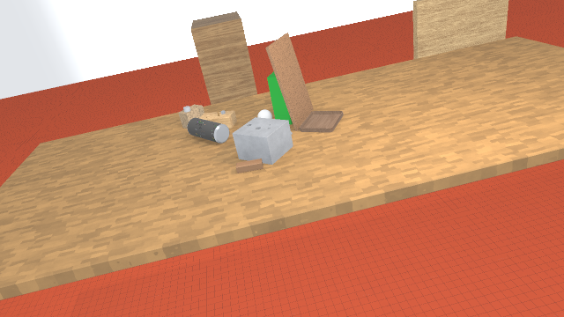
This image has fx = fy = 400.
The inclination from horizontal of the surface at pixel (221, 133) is 89°.
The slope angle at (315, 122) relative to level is 4°.
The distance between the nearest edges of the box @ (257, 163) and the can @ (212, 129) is 160 millimetres.
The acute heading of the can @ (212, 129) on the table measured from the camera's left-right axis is 42°.
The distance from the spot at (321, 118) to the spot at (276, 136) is 232 millimetres.
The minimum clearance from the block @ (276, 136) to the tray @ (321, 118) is 79 millimetres.
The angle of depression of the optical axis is 28°.
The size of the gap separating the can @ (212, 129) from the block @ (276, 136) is 98 millimetres.
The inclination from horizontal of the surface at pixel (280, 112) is 90°.
